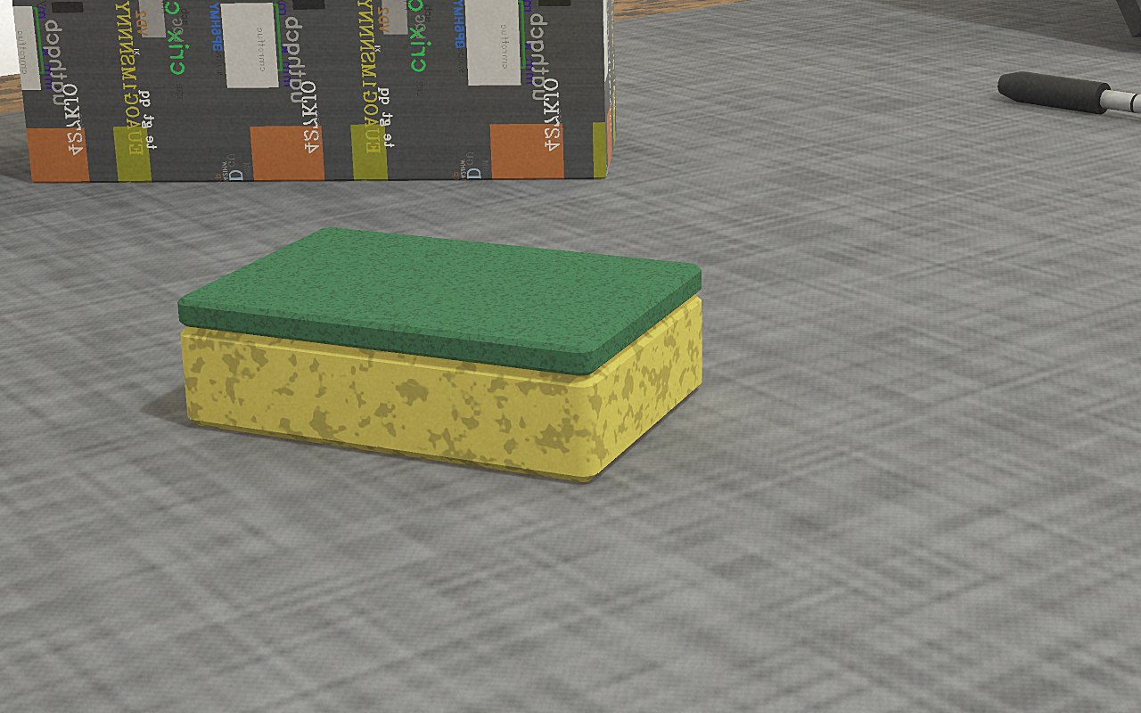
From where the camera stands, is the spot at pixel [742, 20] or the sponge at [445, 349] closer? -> sponge at [445, 349]
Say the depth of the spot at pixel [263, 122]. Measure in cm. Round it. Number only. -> 65
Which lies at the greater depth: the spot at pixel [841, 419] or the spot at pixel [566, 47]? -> spot at pixel [566, 47]
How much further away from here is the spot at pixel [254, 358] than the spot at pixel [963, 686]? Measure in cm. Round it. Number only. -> 11
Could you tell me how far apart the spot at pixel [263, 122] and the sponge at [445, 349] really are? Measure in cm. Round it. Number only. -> 25
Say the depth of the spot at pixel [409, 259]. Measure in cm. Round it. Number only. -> 47
